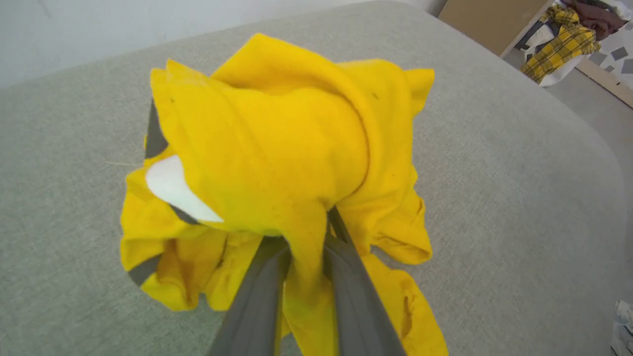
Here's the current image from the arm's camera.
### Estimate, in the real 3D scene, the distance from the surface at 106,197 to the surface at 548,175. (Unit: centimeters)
About 37.3 cm

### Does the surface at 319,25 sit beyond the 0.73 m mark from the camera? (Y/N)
N

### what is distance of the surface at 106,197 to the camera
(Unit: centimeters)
About 13.2 cm

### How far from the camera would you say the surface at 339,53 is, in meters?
About 0.281 m

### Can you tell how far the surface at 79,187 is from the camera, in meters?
About 0.133 m

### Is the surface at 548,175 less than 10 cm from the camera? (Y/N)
N

